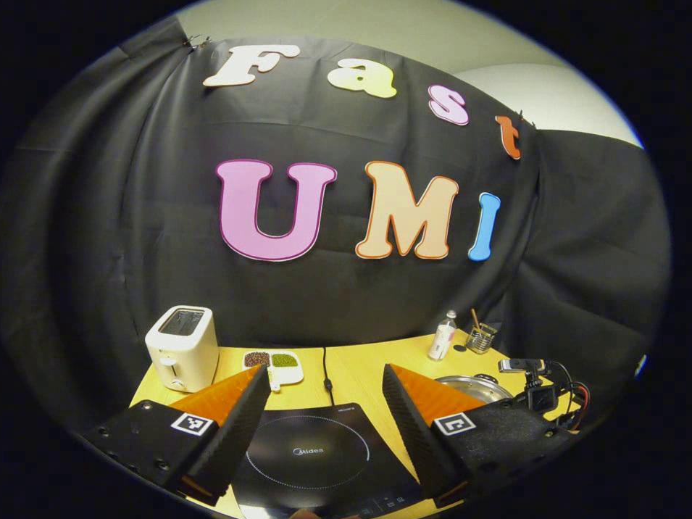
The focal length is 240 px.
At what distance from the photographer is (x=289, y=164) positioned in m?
0.52

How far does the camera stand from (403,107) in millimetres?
560

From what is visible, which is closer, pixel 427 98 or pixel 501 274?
pixel 427 98

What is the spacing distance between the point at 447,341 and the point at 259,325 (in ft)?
1.84

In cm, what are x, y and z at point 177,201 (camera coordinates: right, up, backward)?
(-42.8, 17.4, -46.1)

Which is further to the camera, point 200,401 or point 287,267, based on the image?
point 287,267

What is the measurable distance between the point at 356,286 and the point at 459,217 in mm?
436

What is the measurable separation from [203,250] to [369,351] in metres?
0.59

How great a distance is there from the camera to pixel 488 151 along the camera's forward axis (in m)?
0.69

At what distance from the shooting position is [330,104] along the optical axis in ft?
1.66

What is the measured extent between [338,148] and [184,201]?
16.84 inches

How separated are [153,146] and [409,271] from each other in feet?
2.87

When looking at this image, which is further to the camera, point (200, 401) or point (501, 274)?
point (501, 274)

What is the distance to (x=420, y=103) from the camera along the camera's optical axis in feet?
1.88

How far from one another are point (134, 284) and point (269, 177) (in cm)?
52.8

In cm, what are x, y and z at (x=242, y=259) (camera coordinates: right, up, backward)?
(-26.3, 0.0, -54.8)

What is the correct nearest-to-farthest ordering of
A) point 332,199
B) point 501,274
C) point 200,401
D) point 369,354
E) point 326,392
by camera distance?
1. point 200,401
2. point 326,392
3. point 332,199
4. point 369,354
5. point 501,274

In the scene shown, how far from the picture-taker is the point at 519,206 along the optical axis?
32.10 inches

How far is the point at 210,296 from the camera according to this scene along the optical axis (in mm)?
545

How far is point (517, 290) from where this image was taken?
0.87 meters

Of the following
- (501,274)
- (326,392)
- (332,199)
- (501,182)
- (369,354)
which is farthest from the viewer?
(501,274)

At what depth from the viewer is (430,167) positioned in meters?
0.63

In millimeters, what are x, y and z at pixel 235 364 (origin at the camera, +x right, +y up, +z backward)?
(-287, -315, -502)
